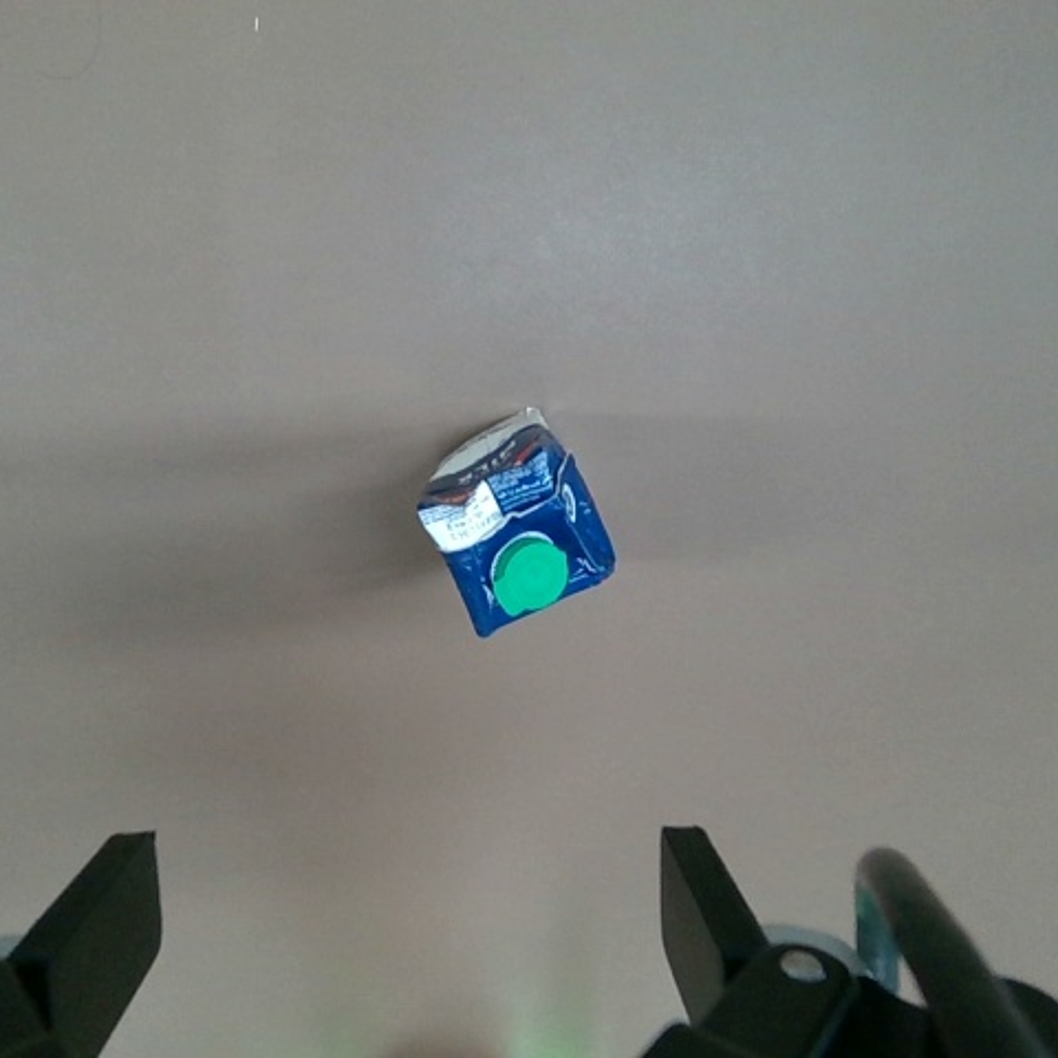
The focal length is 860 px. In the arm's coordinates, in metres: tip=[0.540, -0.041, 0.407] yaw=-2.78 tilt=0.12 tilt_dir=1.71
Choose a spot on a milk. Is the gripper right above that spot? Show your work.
Milk: pixel (514, 552)
Going straight down, the gripper lands at: (448, 560)
Gap right in the image ~ 0.028 m
Gap up in the image ~ 0.004 m
Image right, in the arm's axes = (cos(yaw), sin(yaw)) = (cos(-2.78), sin(-2.78)) = (-0.935, -0.354)
Image up, in the arm's axes = (-sin(yaw), cos(yaw)) = (0.354, -0.935)
Move = gap right * image right + gap up * image up = 0.028 * (-0.935, -0.354) + 0.004 * (0.354, -0.935) = (-0.025, -0.014) m
New position = tip + move = (0.540, -0.041) + (-0.025, -0.014) = (0.515, -0.055) m
Length of the move = sqrt((-0.025)**2 + (-0.014)**2) = 0.029 m
Lined up (within 0.02 m)? 0.029 >= 0.02, so no
